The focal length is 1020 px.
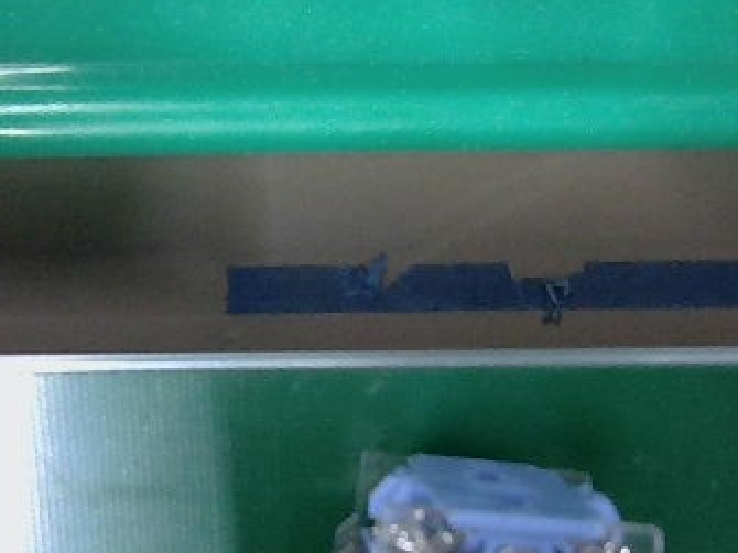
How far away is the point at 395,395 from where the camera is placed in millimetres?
145

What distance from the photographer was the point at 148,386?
14.5 centimetres

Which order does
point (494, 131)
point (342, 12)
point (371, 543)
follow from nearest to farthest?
point (371, 543) → point (494, 131) → point (342, 12)

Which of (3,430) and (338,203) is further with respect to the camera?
(338,203)

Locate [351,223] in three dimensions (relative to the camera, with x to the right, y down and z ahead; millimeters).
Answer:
(-4, -11, 214)

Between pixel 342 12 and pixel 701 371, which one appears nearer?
pixel 701 371

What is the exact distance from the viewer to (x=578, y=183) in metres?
0.215

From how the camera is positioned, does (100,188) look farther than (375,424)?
Yes

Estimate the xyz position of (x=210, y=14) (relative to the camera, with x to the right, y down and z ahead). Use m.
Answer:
(-0.032, -0.053, 0.213)

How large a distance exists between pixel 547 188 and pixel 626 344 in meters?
0.037

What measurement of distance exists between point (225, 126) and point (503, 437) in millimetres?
80

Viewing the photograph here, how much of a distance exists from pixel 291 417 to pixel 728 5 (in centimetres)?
13.3

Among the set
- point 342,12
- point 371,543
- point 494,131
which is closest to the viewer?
point 371,543

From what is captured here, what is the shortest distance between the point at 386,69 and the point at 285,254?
0.140 feet

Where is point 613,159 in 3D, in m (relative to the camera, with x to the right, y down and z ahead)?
(0.051, -0.024, 0.215)

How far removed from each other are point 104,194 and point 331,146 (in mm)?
53

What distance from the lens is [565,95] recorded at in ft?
0.622

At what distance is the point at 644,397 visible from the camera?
0.477 feet

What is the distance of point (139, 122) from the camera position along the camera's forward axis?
18.9 centimetres

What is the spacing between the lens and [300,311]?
0.214 m

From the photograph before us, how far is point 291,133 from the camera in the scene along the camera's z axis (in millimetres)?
189

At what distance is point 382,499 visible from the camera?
0.132 meters

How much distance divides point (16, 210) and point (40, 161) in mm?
11
